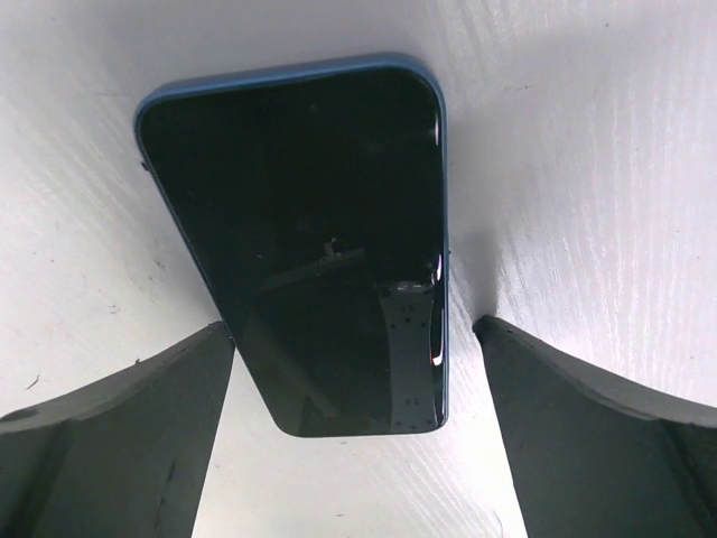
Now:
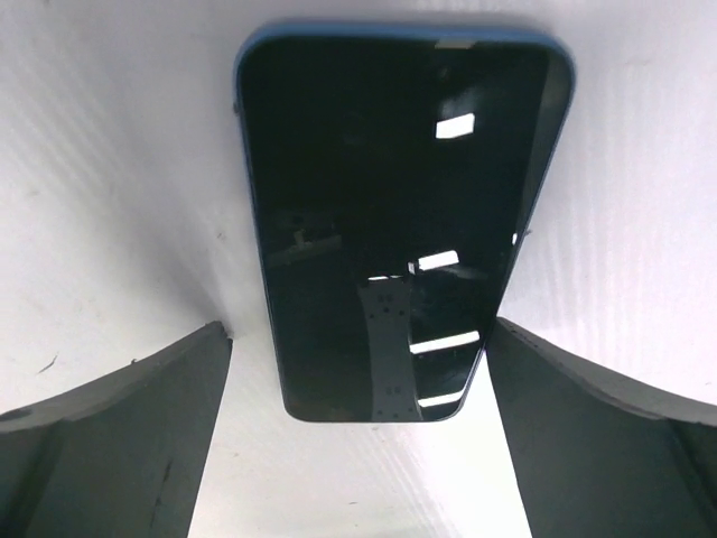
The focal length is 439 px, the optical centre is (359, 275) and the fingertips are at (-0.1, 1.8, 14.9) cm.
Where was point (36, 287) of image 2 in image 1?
[10, 313]
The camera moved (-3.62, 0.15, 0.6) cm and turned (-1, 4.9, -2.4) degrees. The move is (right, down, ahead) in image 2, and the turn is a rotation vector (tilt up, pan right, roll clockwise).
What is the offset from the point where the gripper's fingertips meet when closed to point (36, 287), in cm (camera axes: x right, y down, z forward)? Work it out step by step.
In image 1: (10, 313)
Lens distortion: small
With the camera's turn undone = (10, 313) rotated by (1, -4.9, 2.4) degrees = (-57, 291)
Parallax in x = -57 - 36 = -93 px
Pixels from centre = -57 - 359 = -416 px
Depth = (focal length * move right - pixels from centre * move ahead) / parallax = (439 * (-3.62) - (-416) * 0.6) / (-93) = (-1589.18 - (-249.6)) / (-93) = -1339.58 / (-93) = 14.4 cm
Right of the camera ≈ -10.8 cm
Down from the camera ≈ 0.4 cm
From the fingertips = (right, down, depth) - fingertips = (-10.8, 0.4, 14.4) - (-0.1, 1.8, 14.9) = (-10.7, -1.4, -0.5) cm
Would the fingertips close on that exact spot? no
